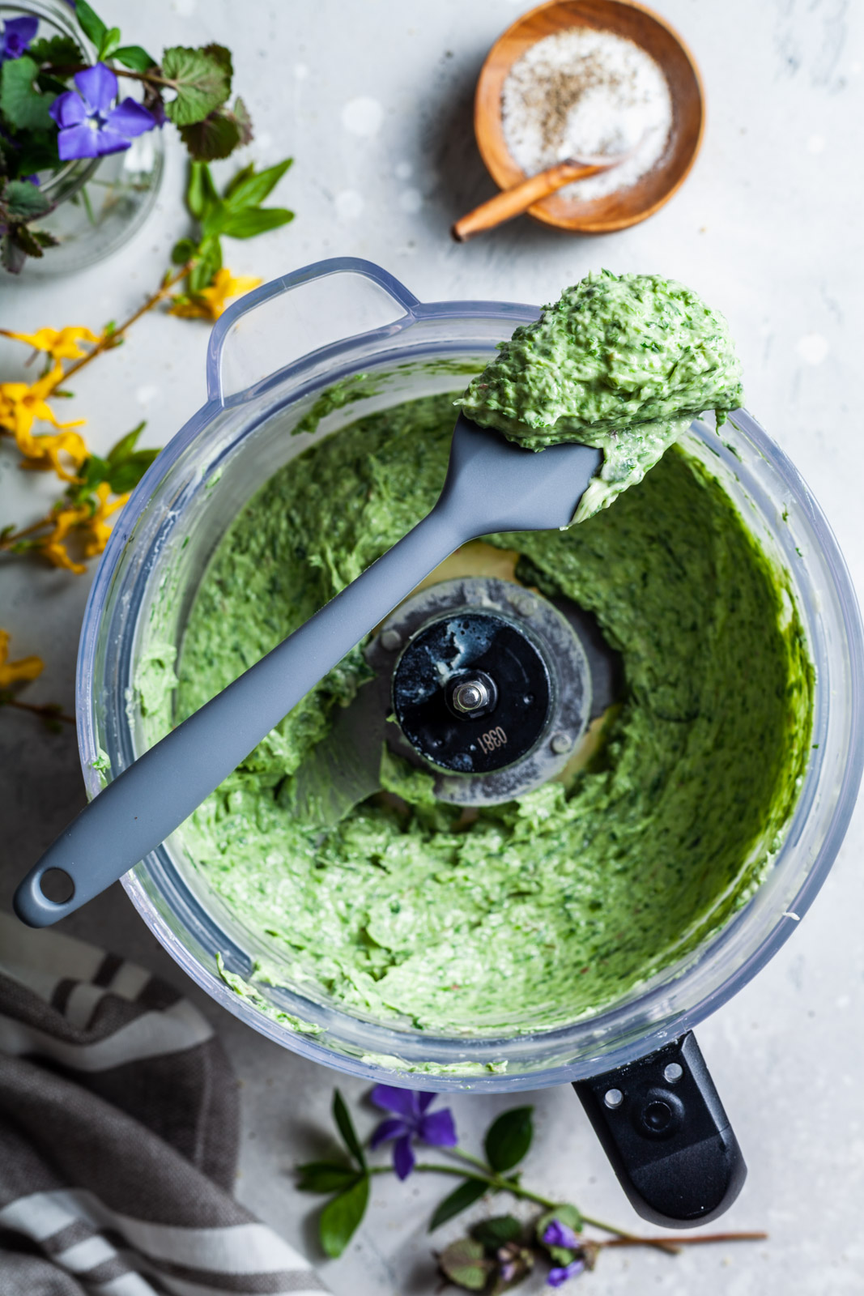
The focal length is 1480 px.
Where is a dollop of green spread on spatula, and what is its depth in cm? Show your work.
Pixel: (610, 376)
Endpoints: (470, 418), (729, 340)
Apparent size = sqrt((729 - 470)**2 + (418 - 340)**2) = 270 px
True size ~ 7.0 cm
Distance from the camera = focal length * true size / apparent size = 1480 * 7.0 / 270 = 38.4 cm
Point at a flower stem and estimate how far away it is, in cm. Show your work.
Pixel: (540, 1199)
Endpoints: (388, 1168), (675, 1254)
Apparent size = sqrt((675 - 388)**2 + (1254 - 1168)**2) = 300 px
True size ~ 10.8 cm
Distance from the camera = focal length * true size / apparent size = 1480 * 10.8 / 300 = 53.3 cm
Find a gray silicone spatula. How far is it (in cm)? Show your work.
Pixel: (304, 658)
Endpoints: (19, 913), (585, 446)
Apparent size = sqrt((585 - 19)**2 + (913 - 446)**2) = 734 px
True size ~ 19.2 cm
Distance from the camera = focal length * true size / apparent size = 1480 * 19.2 / 734 = 38.7 cm
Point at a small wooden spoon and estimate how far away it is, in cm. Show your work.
Pixel: (530, 193)
Endpoints: (451, 232), (640, 140)
Apparent size = sqrt((640 - 451)**2 + (232 - 140)**2) = 210 px
True size ~ 7.1 cm
Distance from the camera = focal length * true size / apparent size = 1480 * 7.1 / 210 = 50.0 cm
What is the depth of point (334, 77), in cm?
52.0
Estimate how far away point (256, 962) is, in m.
0.449
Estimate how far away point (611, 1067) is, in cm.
42.0
